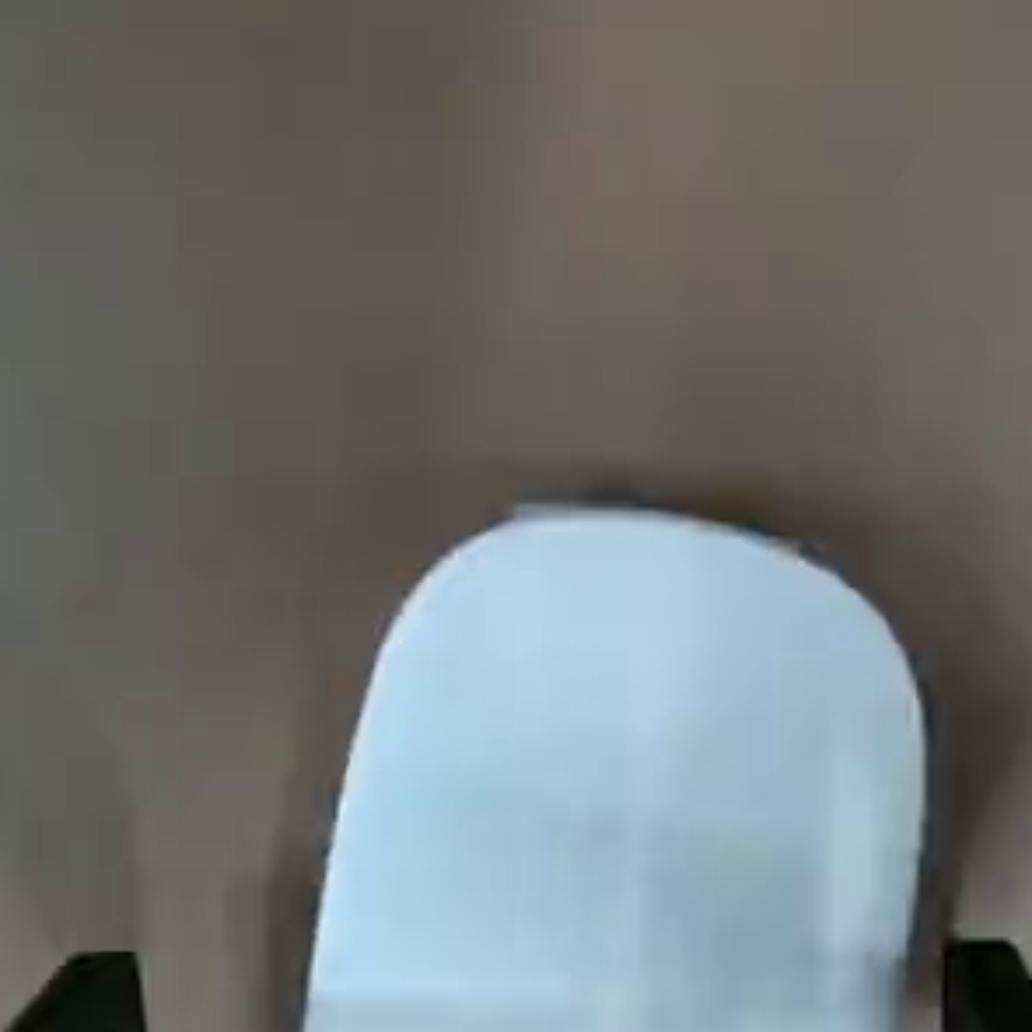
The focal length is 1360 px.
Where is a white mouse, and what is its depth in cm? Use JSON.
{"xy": [613, 921], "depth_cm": 13.2}
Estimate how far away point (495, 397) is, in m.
0.143
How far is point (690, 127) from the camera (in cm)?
13.8
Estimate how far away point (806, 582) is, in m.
0.134
